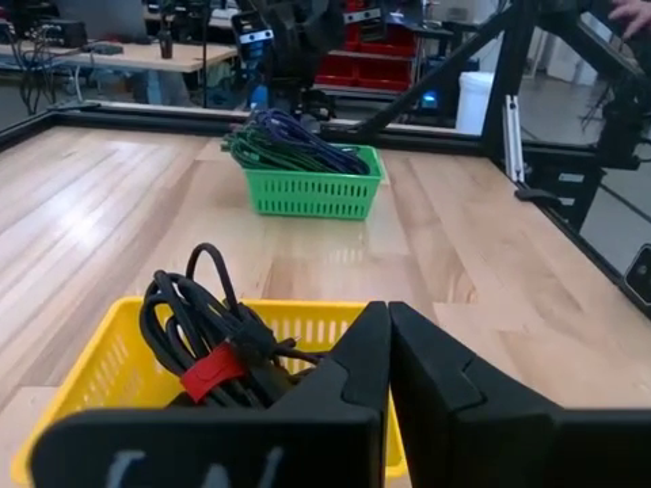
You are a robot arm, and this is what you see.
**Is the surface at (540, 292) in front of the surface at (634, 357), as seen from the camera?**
no

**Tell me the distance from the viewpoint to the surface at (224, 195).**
About 53.6 cm from the camera.

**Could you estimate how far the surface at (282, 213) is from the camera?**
About 49.1 cm.

